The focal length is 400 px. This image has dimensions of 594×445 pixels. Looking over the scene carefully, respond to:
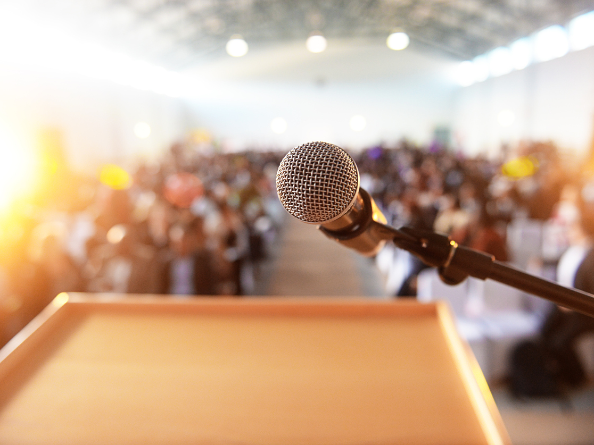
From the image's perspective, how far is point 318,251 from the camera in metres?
7.30

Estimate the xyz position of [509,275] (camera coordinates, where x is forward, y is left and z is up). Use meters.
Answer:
(0.60, -0.32, -0.08)

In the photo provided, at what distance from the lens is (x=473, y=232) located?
387 centimetres

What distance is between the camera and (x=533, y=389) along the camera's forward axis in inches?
114

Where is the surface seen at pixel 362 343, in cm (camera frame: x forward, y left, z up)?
(95, -16, -29)

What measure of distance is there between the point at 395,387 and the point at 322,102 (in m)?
20.9

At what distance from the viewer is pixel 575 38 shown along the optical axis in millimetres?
10746

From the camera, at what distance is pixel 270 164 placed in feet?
42.8

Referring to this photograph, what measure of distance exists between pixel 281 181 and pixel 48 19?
11.5m

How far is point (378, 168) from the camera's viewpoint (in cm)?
1058

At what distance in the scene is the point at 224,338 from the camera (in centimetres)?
98

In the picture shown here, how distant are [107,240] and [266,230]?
2.96 m

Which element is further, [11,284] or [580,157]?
[580,157]

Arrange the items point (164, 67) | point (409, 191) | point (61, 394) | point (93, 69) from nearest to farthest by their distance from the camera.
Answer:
1. point (61, 394)
2. point (409, 191)
3. point (93, 69)
4. point (164, 67)

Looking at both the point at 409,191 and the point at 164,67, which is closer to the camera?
the point at 409,191

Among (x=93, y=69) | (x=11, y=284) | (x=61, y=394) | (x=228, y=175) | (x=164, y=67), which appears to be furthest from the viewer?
(x=164, y=67)

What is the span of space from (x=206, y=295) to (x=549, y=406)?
2.77 meters

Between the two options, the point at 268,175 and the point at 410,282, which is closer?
the point at 410,282

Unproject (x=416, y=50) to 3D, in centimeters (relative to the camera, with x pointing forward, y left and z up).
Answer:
(1999, -599, 865)

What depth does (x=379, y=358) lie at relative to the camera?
2.93 ft

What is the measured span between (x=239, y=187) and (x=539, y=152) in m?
9.22

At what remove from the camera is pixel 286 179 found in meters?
0.59

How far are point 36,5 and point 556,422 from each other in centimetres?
1135
